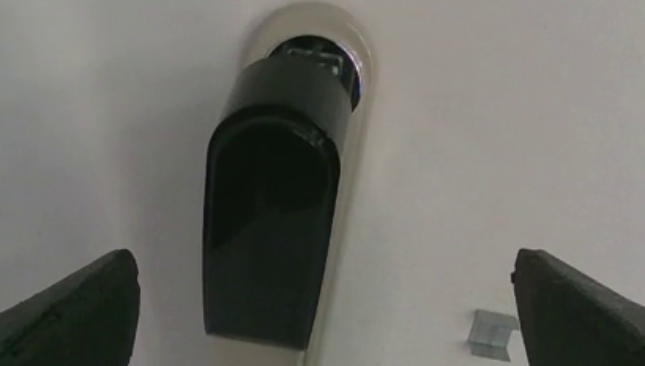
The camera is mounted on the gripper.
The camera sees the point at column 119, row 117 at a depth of 8.0 in.
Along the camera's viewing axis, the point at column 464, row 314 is 8.7 in out.
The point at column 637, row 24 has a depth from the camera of 7.2 in.
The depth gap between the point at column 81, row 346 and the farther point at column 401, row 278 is 4.0 in.
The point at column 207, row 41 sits 7.6 in from the camera.
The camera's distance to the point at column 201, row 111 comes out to 7.9 in.
